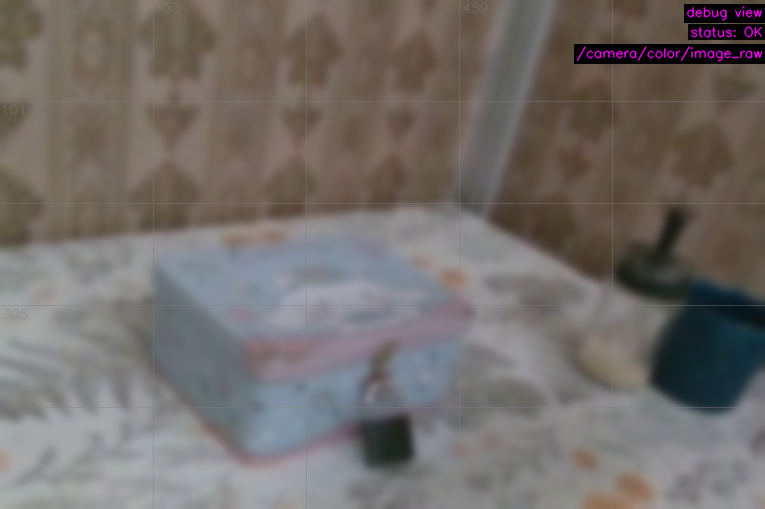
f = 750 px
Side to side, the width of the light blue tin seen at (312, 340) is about 20 cm.
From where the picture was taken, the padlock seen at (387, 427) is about 45 cm away.
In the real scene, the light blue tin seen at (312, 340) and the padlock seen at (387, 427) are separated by 7 cm, point to point.
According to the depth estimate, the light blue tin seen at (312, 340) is 42 cm from the camera.
